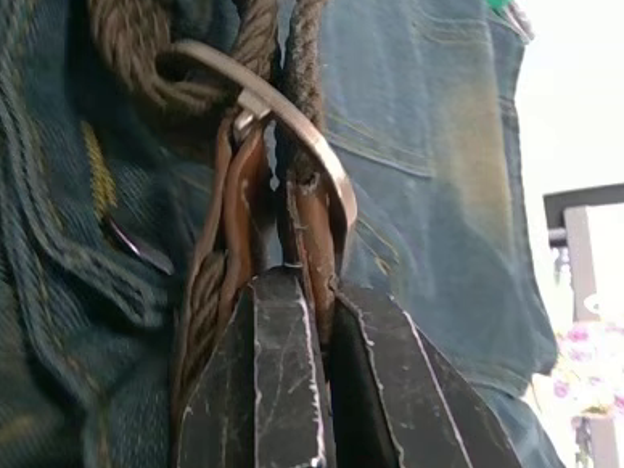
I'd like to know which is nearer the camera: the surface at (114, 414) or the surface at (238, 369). surface at (238, 369)
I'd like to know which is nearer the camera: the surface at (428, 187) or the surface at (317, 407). surface at (317, 407)
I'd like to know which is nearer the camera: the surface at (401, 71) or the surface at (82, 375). surface at (82, 375)
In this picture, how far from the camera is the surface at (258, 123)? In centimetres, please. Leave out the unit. 9.8
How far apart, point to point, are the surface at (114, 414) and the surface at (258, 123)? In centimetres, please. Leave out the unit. 5.1
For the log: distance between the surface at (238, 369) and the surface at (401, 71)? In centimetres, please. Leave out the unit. 22.8
